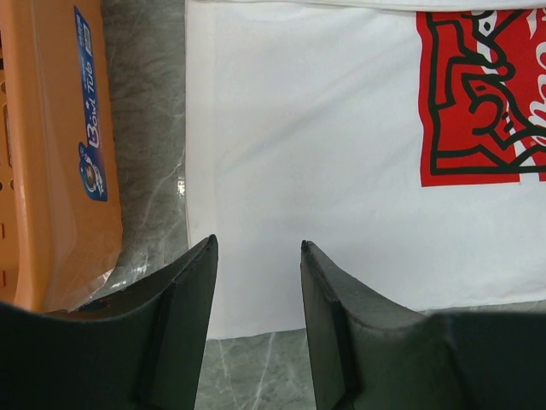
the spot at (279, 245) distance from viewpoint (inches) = 11.8
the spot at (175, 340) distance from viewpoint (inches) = 3.5
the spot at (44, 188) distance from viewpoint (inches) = 6.0
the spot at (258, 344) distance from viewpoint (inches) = 11.7
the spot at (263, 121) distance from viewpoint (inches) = 11.9
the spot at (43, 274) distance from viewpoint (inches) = 5.9
